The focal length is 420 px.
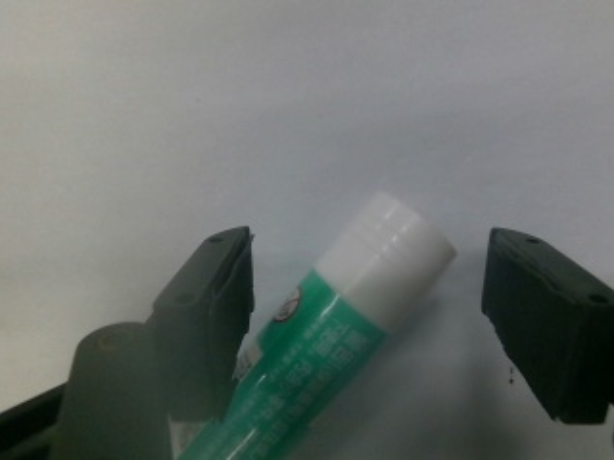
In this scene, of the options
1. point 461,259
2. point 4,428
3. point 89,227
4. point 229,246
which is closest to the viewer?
point 4,428

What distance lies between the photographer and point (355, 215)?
0.12 m

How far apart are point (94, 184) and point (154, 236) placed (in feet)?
0.09

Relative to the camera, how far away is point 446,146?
0.382ft

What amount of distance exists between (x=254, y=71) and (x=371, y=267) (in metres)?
0.07

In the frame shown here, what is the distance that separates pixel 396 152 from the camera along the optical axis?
0.390ft

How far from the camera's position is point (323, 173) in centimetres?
12.2

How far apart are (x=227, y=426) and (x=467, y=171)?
0.288 feet

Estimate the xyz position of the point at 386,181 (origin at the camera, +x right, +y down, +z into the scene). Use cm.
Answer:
(2.3, -1.4, 11.8)

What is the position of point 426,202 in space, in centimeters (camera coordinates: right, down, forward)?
(3.4, -0.8, 11.6)

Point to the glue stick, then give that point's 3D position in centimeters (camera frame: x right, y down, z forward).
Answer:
(338, 317), at (0.7, 1.9, 9.2)

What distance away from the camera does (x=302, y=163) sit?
12.3cm

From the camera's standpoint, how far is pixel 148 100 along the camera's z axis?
0.440 ft

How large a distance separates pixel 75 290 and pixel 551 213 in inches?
5.53

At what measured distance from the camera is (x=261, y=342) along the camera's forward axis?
88 millimetres

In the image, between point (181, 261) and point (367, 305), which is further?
point (181, 261)

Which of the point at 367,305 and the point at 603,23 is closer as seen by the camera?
the point at 367,305

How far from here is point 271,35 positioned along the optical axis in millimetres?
129
